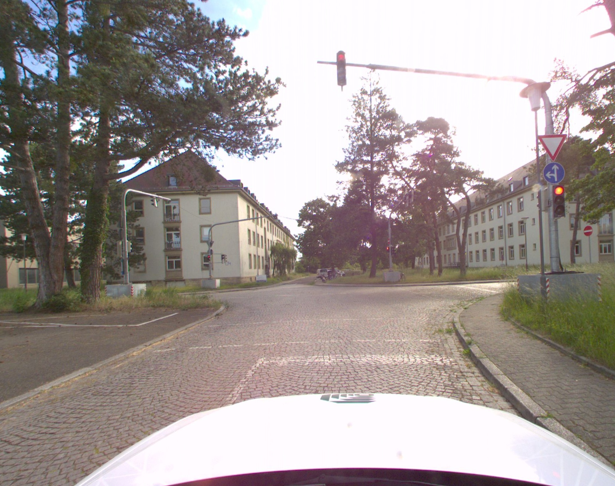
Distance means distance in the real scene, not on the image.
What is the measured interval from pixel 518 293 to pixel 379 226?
26.2 m

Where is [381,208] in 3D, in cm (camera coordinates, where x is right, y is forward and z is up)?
(925, 3982, 416)

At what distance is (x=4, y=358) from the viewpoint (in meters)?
6.94

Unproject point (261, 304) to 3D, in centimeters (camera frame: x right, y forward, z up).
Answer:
(-211, 1566, -290)

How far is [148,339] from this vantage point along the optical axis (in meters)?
8.38

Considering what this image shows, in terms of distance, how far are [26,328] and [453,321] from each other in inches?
488

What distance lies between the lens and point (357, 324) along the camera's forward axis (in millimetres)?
8649

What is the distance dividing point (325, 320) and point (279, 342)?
268cm

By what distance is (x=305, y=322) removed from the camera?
31.0ft

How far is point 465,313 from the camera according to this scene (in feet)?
30.4

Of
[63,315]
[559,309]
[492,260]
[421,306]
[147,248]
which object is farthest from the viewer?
[492,260]

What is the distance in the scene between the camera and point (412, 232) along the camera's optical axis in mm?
33318

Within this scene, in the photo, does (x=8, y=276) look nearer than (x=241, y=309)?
No

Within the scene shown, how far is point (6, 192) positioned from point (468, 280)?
4559cm

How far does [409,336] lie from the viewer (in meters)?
6.95

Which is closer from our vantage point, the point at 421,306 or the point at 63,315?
the point at 421,306

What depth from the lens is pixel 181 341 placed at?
7973 mm

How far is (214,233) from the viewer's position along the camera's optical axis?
4316 cm

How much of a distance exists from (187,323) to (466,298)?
12167 mm

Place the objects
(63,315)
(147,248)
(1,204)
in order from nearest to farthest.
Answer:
(63,315), (1,204), (147,248)

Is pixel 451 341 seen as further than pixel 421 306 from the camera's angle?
No

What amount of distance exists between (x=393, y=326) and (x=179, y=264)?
144ft

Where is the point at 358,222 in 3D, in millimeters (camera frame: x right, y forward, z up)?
(5518, 34089, 2051)
